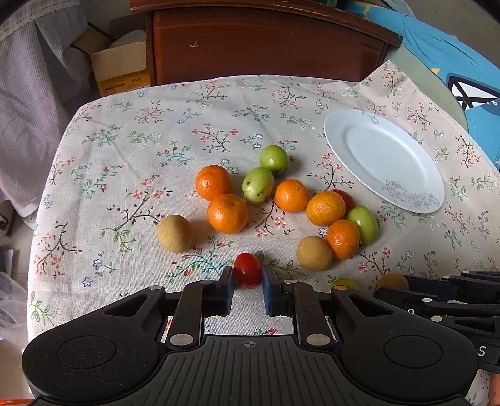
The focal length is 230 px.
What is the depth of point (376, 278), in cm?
18.0
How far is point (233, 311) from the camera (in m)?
0.155
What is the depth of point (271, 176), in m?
0.205
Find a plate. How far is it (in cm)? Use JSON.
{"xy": [379, 152], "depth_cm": 28.4}
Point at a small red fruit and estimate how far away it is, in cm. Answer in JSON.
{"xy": [247, 267], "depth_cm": 15.5}
